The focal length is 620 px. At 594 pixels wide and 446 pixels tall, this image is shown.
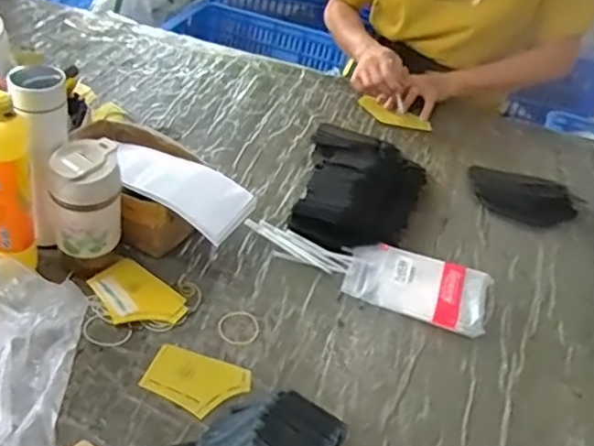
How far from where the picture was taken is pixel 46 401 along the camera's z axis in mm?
534

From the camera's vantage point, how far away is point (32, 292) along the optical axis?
626mm

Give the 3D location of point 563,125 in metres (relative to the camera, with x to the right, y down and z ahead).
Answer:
(0.684, -0.258, 1.728)

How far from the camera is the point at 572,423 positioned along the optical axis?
71.8cm

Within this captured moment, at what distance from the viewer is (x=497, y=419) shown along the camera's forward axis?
2.297 ft

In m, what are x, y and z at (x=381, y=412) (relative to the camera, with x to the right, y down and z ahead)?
(0.084, 0.198, 0.684)

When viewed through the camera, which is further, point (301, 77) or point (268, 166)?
point (301, 77)

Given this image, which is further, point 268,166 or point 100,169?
point 268,166

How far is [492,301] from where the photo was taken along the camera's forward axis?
845 mm

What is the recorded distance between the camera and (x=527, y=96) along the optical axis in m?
2.292

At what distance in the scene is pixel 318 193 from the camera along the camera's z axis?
0.917 metres

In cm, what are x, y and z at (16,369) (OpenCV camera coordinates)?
(-25.9, 13.6, 55.2)

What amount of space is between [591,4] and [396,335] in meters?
0.794

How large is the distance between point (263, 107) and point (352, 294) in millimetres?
466

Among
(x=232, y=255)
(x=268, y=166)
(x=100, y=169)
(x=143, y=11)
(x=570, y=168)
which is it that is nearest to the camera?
(x=100, y=169)

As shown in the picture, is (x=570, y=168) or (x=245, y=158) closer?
(x=245, y=158)

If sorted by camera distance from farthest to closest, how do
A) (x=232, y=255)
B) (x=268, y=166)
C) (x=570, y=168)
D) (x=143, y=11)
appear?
(x=143, y=11) > (x=570, y=168) > (x=268, y=166) > (x=232, y=255)

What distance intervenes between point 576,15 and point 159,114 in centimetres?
78.3

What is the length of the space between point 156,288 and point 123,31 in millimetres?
744

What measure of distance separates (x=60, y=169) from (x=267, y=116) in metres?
0.527

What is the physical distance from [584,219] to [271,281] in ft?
1.732

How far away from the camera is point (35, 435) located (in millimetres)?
532

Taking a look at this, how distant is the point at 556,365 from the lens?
0.779 m
